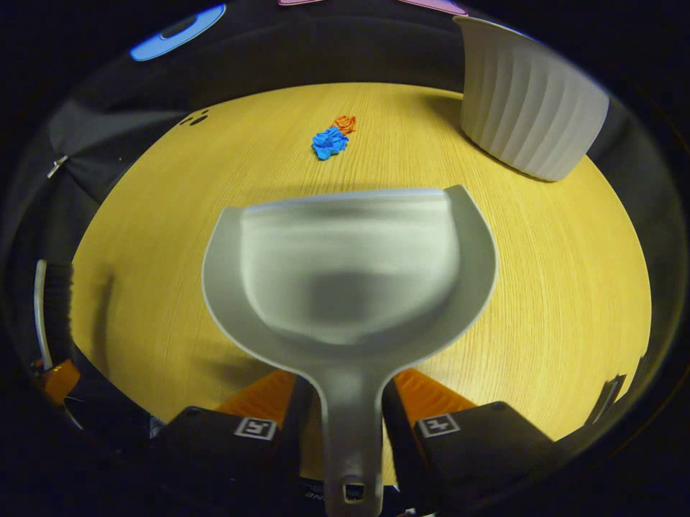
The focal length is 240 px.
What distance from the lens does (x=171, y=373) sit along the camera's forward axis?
13.3cm

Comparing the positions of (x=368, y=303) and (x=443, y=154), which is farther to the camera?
(x=443, y=154)

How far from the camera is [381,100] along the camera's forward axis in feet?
1.002

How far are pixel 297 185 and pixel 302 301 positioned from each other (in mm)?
129

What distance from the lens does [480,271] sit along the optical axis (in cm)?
12.9

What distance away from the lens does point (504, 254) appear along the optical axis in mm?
159

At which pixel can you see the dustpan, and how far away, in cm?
[350,266], 16.0 cm

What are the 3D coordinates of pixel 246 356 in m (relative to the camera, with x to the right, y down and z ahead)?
(-0.071, 0.080, 0.141)

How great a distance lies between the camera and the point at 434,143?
233mm

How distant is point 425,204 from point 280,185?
0.139m

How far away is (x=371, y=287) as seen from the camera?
0.153m

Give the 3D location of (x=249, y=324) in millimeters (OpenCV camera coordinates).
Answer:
(-62, 48, 135)

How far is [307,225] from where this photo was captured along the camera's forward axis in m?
0.176

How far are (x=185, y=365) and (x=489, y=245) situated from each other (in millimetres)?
251

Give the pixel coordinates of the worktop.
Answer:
[562, 273]

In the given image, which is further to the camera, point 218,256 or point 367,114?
point 367,114

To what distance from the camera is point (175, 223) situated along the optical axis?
20.8 cm

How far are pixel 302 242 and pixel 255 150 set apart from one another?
18.8 cm
